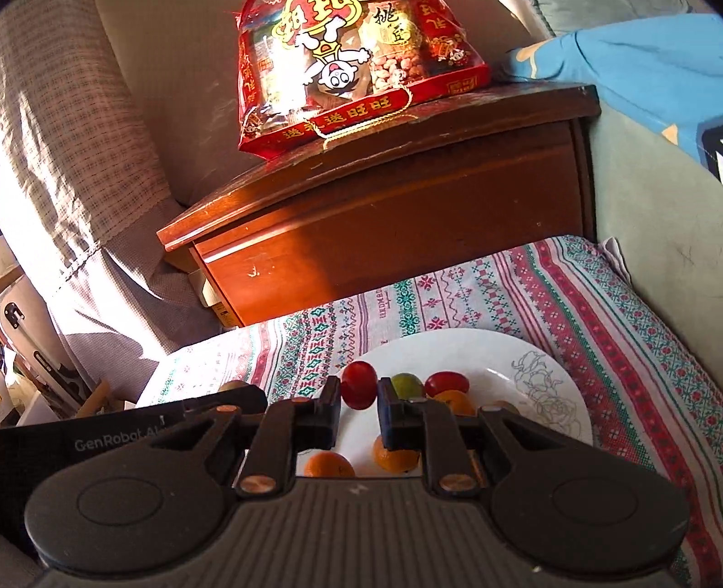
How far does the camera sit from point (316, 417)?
Somewhere near 9.5 centimetres.
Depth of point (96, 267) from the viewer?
The camera is 45.6 centimetres from point (96, 267).
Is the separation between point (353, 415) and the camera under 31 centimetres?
yes
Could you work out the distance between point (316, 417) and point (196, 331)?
Just about 58.4 centimetres.
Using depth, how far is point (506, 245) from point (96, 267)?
Around 62.4 centimetres.
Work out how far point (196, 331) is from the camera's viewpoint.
I'd estimate 59.2 centimetres.
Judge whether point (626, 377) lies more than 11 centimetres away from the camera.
yes
